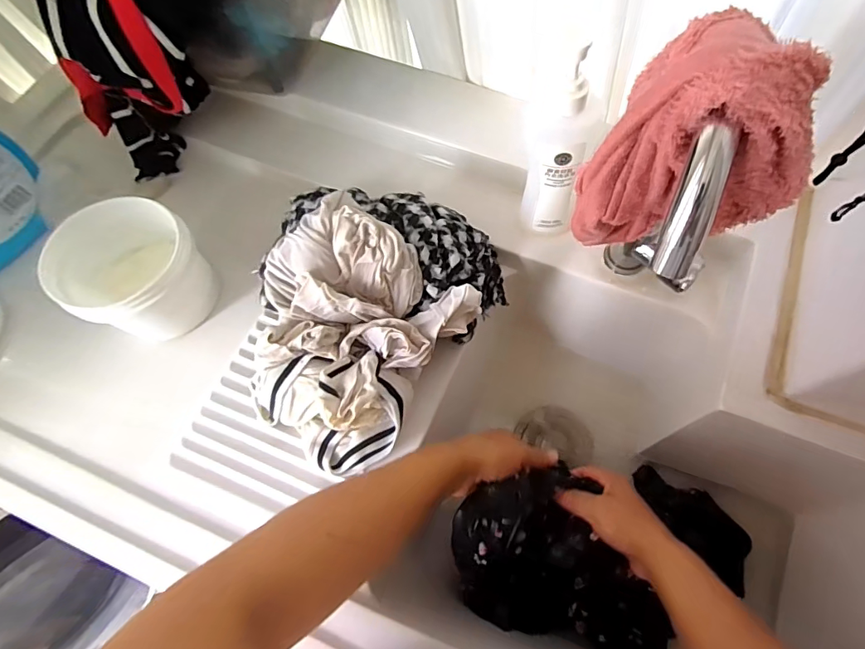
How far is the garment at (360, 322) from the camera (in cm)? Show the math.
Endpoints: (404, 238), (265, 423)
Real span ≈ 21.3 cm
Apparent span = √((404 - 265)² + (423 - 238)²) = 231 px
Focal length ≈ 480 px
Distance from the camera = focal length · real span / apparent span = 480 · 21.3 / 231 = 44.3 cm
